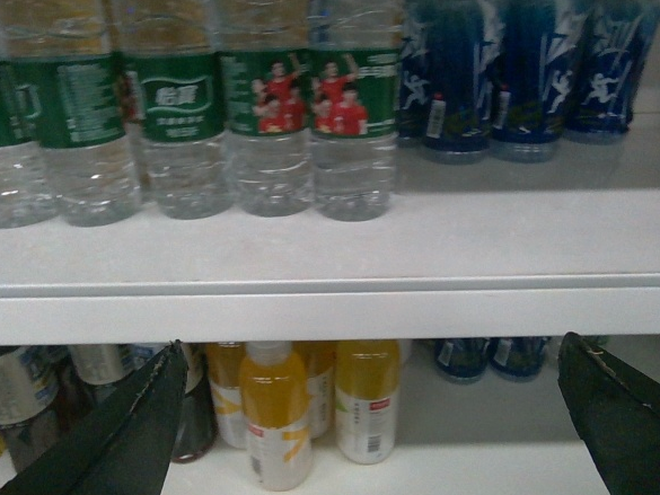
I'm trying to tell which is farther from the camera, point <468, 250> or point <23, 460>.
Point <23, 460>.
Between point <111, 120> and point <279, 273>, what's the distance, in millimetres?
164mm.
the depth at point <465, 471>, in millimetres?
480mm.
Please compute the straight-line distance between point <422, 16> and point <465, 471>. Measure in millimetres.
466mm.
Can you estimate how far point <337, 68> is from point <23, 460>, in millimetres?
477mm.
